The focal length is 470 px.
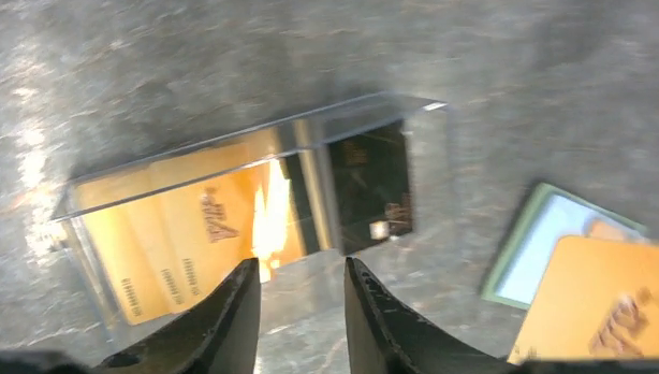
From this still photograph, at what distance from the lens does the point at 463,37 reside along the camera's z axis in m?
0.305

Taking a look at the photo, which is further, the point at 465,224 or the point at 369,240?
the point at 465,224

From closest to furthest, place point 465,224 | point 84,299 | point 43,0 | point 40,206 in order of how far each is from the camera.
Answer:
point 43,0 → point 40,206 → point 84,299 → point 465,224

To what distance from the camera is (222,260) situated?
266mm

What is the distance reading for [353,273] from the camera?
0.406 ft

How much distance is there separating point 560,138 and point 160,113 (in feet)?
0.963

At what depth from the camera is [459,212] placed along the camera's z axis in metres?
0.348

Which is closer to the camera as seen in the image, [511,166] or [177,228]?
[177,228]

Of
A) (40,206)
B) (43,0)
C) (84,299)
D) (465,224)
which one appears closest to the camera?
(43,0)

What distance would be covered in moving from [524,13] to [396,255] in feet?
0.602

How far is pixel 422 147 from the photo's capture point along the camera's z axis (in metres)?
0.317

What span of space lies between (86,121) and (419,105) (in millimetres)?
197

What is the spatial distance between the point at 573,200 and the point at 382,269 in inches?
7.00

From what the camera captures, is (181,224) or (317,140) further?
(317,140)

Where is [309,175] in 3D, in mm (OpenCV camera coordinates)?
(-12, -7, 283)

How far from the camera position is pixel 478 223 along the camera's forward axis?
0.358 metres

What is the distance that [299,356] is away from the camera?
1.076ft

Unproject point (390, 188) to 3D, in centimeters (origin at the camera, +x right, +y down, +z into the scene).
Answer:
(3.7, 0.1, 28.8)

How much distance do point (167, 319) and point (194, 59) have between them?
15.5cm

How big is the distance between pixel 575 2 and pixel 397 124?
168mm

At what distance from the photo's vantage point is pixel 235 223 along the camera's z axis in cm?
26.3

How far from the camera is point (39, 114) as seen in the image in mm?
221

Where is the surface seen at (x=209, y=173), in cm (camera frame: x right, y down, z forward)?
(-6.5, -0.7, 24.8)
